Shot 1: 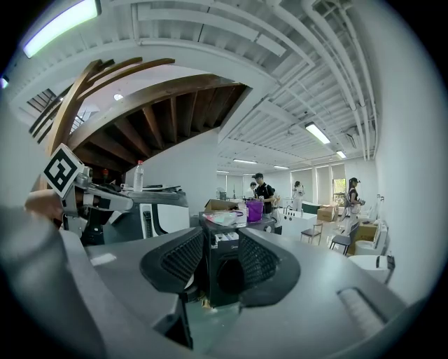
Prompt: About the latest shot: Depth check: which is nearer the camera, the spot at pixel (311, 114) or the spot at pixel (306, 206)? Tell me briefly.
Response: The nearer one is the spot at pixel (311, 114).

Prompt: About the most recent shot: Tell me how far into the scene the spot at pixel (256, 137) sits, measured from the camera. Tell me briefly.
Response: That's 2.93 meters.

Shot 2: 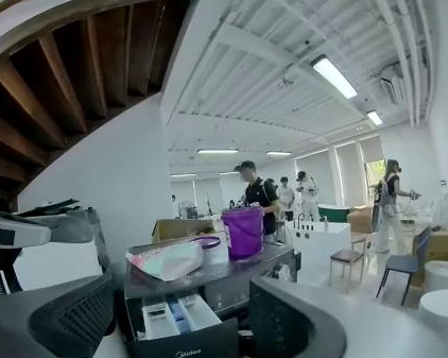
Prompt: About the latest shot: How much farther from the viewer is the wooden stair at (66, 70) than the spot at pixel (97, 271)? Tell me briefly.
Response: Approximately 0.27 meters.

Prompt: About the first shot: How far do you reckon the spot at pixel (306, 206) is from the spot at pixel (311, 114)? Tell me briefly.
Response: About 4.24 meters apart.

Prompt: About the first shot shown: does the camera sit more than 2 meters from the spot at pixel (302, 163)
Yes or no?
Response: Yes

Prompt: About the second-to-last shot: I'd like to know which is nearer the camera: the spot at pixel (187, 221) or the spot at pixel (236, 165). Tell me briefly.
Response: I'd say the spot at pixel (187, 221).

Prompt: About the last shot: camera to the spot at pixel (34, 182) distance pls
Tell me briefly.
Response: 0.88 meters.

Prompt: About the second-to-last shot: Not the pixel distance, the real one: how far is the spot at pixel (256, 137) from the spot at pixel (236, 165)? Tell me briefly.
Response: It's about 1.99 meters.

